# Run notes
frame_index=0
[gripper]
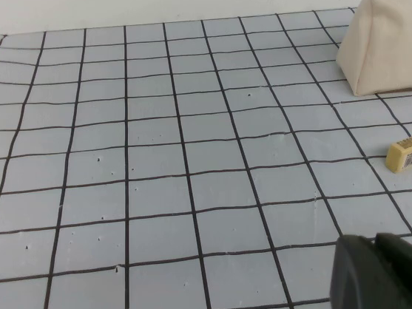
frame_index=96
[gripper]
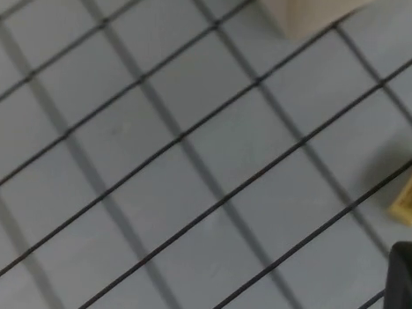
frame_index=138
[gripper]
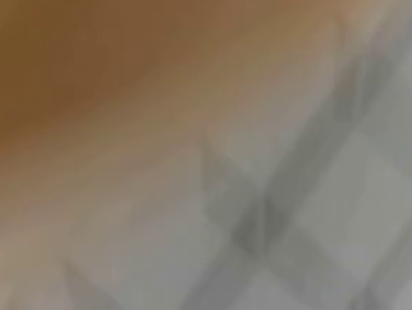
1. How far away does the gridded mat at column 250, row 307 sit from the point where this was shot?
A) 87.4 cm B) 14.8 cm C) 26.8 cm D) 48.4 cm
C
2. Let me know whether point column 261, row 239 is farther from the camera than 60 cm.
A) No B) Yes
A
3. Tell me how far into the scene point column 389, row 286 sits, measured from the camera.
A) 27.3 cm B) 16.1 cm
A
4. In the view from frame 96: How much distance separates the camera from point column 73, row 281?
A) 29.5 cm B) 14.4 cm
A
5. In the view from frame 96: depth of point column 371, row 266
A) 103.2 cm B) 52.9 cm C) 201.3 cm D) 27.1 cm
D
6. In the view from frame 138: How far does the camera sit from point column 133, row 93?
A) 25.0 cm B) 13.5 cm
A
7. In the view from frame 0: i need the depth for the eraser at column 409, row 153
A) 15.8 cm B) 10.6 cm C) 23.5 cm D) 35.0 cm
D
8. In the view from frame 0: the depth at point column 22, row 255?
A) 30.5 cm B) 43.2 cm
A
